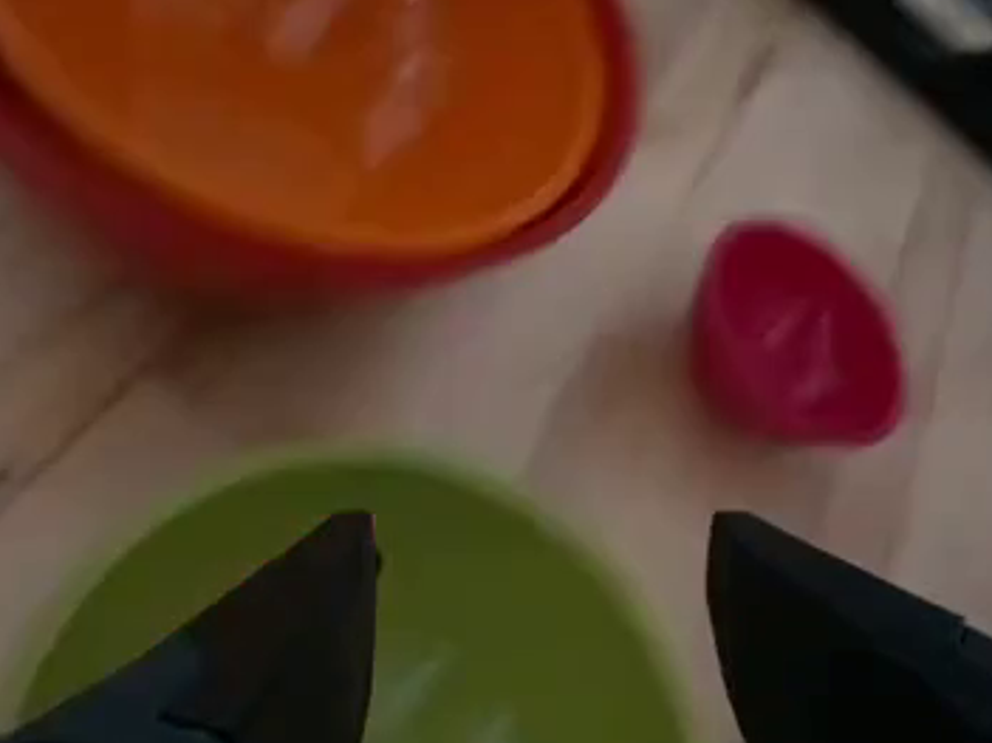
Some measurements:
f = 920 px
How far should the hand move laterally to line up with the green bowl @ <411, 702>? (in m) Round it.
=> left 0.03 m
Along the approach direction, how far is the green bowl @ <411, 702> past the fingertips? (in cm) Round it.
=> 15 cm
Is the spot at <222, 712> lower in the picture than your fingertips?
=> yes
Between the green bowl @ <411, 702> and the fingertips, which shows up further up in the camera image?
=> the fingertips
